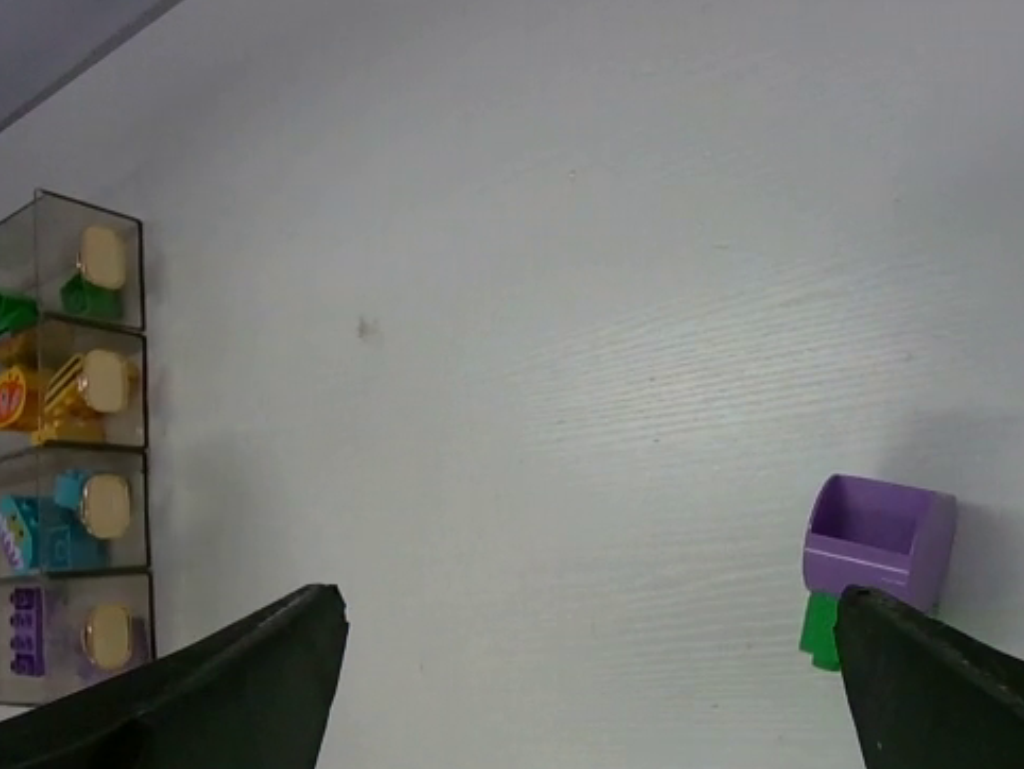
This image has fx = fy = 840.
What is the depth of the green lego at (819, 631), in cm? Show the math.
Actual size ~ 2.4 cm
Endpoints: (818, 593), (820, 667)
Apparent size = sqrt((820 - 818)**2 + (667 - 593)**2) = 74 px
Depth = focal length * actual size / apparent size = 840 * 2.4 / 74 = 27.2 cm
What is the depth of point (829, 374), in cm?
30.8
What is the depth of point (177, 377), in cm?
53.3
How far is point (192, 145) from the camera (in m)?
0.532
